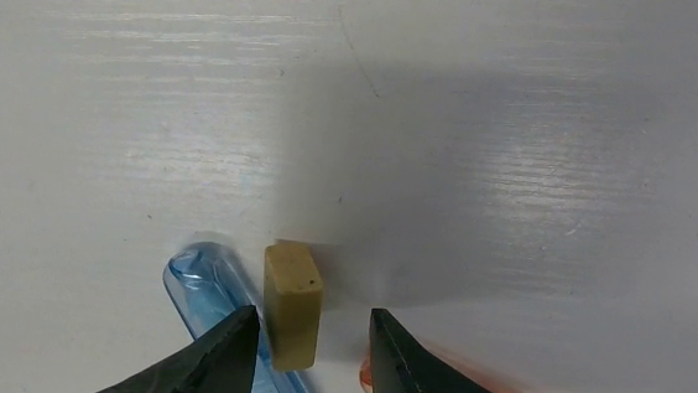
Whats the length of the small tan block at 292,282 Around 3.8 cm.
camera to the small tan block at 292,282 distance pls Around 13.2 cm.
